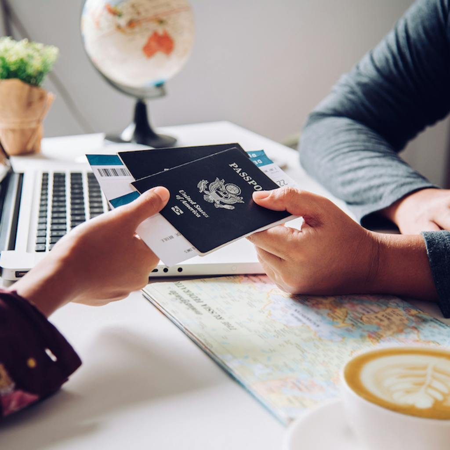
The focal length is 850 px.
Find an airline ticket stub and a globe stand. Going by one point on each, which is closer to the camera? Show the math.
Airline ticket stub: at (158, 224), depth: about 77.2 cm
Globe stand: at (142, 131), depth: about 136.8 cm
Comparison: 77.2 < 136.8
Answer: airline ticket stub
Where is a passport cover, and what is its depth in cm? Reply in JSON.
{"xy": [215, 199], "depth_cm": 79.6}
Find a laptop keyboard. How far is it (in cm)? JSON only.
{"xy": [65, 205], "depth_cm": 98.3}
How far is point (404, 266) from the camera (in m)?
0.84
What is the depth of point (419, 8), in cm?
122.0
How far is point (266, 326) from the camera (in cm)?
77.5
